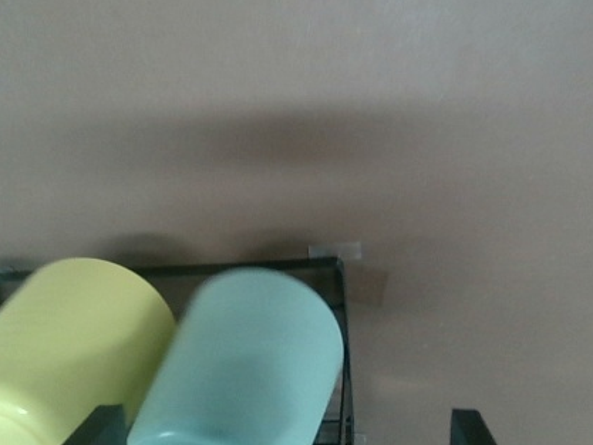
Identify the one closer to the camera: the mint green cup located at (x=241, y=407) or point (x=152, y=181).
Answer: The mint green cup located at (x=241, y=407) is closer to the camera.
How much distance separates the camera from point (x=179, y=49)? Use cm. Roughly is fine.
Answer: It's about 30 centimetres away.
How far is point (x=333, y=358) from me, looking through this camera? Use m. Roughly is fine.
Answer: It's 0.23 metres away.
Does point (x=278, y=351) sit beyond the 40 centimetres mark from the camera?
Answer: No.
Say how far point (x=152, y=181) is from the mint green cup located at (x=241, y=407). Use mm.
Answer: Best guess: 176 millimetres.
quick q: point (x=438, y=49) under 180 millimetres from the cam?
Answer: No.
